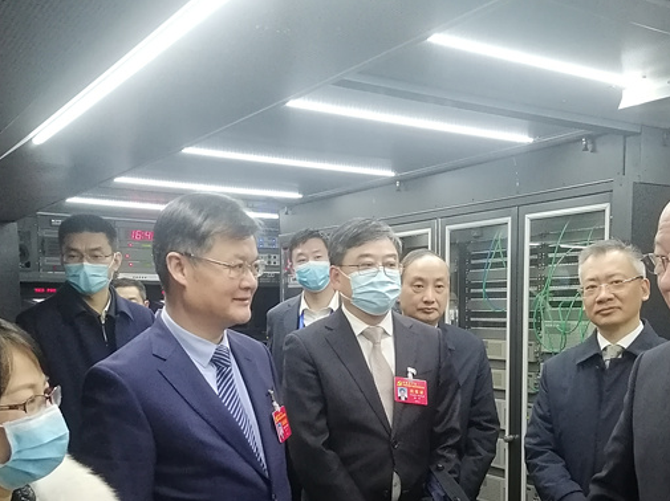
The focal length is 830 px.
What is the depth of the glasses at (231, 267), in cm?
160.0
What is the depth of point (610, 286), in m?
2.21
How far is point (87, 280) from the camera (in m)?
2.50
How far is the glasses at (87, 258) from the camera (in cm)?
257.5
